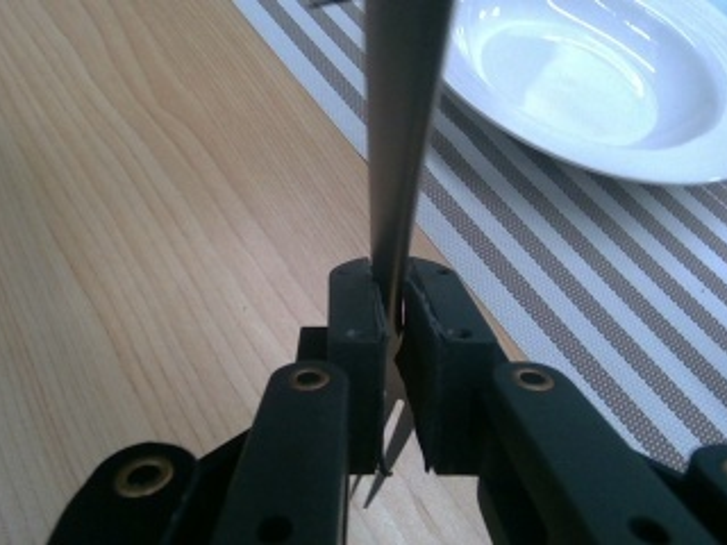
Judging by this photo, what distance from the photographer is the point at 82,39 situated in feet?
0.854

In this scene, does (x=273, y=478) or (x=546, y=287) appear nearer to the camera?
(x=273, y=478)

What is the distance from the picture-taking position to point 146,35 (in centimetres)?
26.9

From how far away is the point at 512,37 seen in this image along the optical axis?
1.016 feet

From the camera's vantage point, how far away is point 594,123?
0.280 m

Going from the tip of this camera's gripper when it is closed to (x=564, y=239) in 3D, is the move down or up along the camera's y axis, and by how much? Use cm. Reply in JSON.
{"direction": "up", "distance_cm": 2.2}

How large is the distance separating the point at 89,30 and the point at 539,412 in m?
0.306

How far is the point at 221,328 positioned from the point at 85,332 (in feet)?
0.164

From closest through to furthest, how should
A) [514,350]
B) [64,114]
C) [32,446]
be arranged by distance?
[32,446], [514,350], [64,114]

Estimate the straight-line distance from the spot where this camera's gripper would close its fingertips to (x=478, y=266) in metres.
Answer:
0.122

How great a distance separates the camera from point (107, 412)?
168 mm

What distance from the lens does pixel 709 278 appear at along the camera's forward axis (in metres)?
0.245

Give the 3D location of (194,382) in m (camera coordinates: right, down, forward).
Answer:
(-0.062, 0.040, 0.178)

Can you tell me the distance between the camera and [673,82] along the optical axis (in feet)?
0.981

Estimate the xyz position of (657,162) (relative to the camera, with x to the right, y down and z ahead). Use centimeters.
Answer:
(13.6, -5.1, 23.3)

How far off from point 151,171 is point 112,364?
0.093m

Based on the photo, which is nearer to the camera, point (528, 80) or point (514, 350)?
point (514, 350)

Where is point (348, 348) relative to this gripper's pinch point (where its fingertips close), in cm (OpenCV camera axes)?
(-0.7, 0.5, -4.0)

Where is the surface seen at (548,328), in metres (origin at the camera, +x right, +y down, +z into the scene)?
(0.079, 0.024, 0.215)

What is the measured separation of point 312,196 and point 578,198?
137mm

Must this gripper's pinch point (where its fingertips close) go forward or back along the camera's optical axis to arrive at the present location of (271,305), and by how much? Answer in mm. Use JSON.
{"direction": "forward", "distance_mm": 86}

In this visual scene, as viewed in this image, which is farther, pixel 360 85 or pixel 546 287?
pixel 360 85

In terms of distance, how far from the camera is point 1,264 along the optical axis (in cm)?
18.9

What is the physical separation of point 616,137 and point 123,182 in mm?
256

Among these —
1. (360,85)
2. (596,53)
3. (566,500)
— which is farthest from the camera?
(596,53)

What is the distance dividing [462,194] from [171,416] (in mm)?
165

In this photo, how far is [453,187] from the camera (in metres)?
0.247
